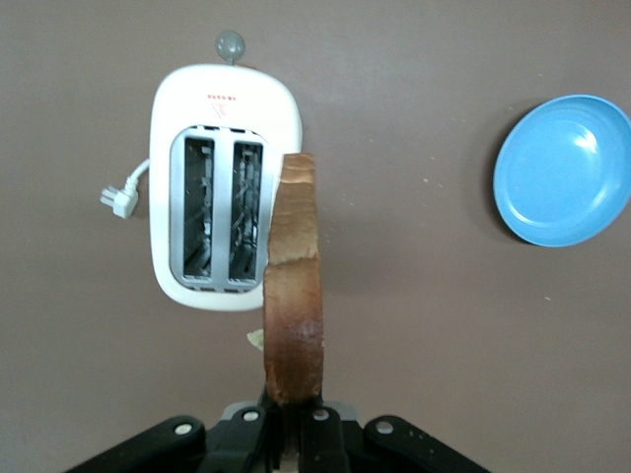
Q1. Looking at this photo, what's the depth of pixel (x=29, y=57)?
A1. 43.2 centimeters

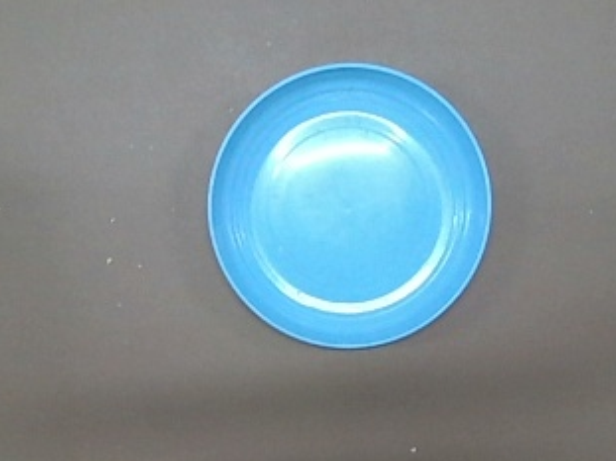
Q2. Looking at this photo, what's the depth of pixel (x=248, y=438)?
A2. 57.1 centimeters

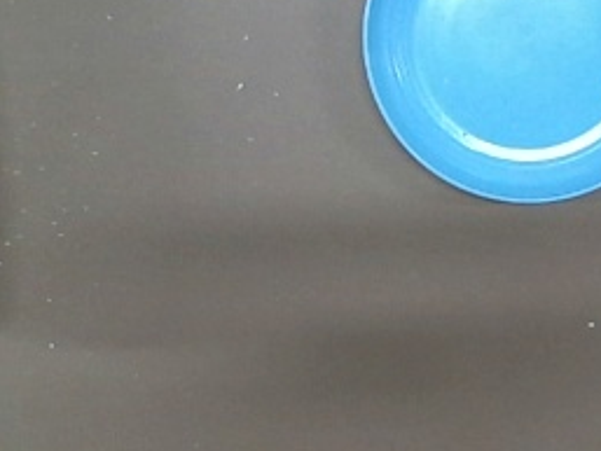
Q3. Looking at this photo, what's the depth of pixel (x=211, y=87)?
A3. 57.1 centimeters

